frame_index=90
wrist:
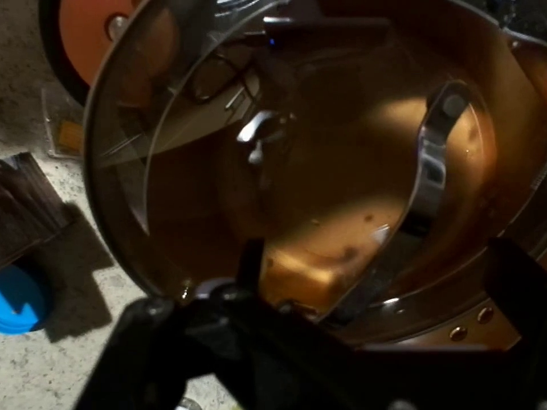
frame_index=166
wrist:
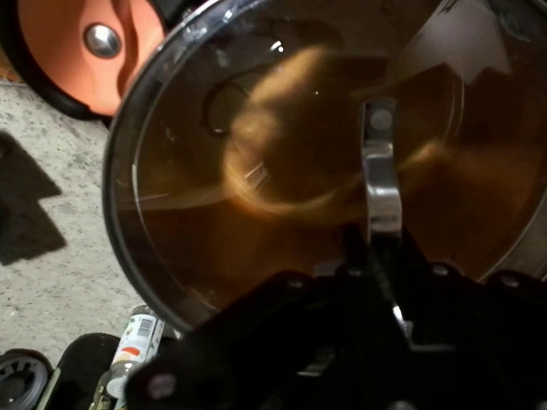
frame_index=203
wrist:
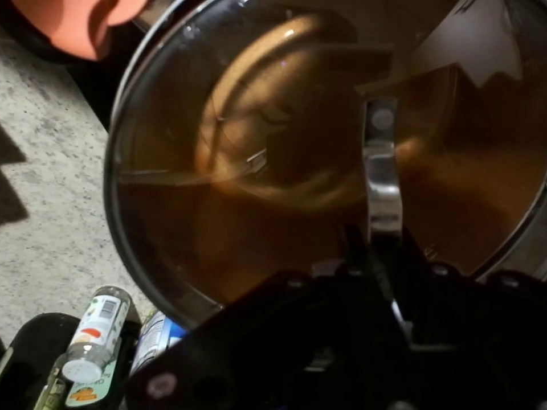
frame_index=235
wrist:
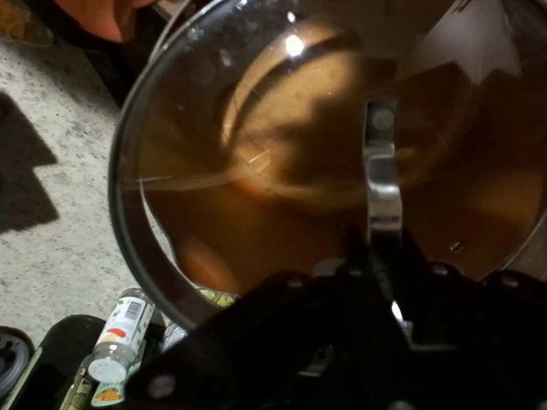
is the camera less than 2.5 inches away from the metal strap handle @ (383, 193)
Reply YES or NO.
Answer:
NO.
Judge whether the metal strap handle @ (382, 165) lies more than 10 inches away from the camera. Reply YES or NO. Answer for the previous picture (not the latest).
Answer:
NO.
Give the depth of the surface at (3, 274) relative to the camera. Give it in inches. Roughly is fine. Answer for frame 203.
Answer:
Approximately 20 inches.
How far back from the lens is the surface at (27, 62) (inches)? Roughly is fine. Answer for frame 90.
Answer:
Approximately 16 inches.
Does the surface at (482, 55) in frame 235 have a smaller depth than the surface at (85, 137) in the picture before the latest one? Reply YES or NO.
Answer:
YES.
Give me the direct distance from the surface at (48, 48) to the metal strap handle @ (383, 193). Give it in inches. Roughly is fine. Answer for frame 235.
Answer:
Approximately 13 inches.
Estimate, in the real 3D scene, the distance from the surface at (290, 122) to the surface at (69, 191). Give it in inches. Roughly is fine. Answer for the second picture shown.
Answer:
Approximately 12 inches.
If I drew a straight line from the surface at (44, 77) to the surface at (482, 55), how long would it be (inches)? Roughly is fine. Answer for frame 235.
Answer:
Approximately 14 inches.
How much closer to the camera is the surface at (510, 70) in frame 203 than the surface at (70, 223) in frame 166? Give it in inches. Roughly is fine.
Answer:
11 inches.
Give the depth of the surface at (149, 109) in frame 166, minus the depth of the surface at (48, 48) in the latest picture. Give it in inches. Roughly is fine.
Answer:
-7 inches.
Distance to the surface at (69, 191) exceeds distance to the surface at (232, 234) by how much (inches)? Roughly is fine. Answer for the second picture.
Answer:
Approximately 8 inches.
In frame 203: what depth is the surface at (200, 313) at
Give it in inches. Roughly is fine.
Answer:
Approximately 9 inches.
